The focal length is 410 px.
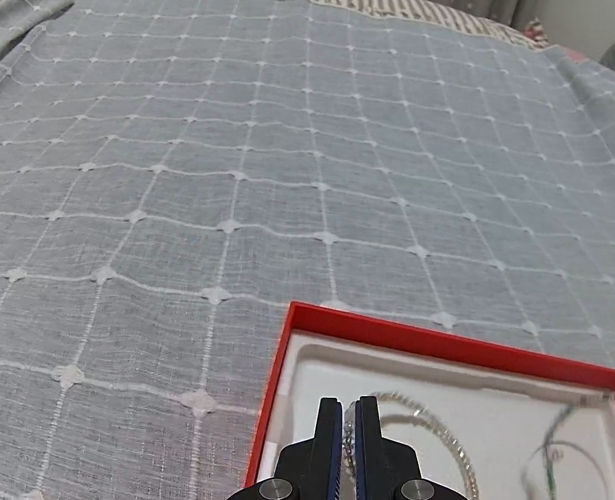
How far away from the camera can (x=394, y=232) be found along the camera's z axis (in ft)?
1.062

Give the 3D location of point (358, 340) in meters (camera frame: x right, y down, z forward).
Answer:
(0.021, 0.038, 0.170)

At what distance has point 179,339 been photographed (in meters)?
0.211

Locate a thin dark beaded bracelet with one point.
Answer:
(554, 440)

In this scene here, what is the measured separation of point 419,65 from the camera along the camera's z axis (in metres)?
0.642

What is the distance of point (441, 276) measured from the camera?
0.290 metres

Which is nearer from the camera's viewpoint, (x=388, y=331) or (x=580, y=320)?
(x=388, y=331)

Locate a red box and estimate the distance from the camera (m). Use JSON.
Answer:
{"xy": [441, 344], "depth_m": 0.167}

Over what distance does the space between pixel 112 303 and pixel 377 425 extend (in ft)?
0.618

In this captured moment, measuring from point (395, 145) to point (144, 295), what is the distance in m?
0.365

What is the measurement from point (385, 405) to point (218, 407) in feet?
0.266

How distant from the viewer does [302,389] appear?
6.21 inches

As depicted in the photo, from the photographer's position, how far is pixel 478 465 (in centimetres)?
14.0

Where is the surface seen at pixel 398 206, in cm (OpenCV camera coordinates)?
(8.0, -4.0, 36.0)

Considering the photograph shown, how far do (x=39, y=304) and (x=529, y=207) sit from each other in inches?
19.19

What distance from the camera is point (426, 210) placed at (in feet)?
1.203

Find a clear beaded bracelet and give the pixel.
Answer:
(455,443)

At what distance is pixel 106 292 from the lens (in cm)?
22.7

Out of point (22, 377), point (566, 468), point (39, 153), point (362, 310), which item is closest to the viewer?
point (566, 468)

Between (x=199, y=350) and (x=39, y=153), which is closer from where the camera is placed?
(x=199, y=350)
